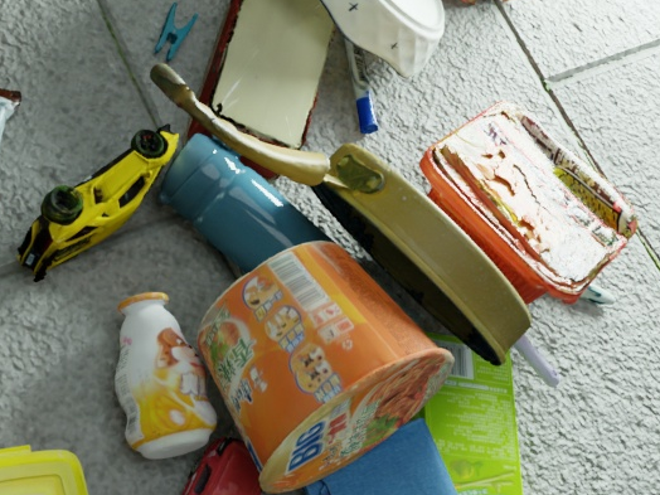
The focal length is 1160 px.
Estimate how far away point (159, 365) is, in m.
0.755
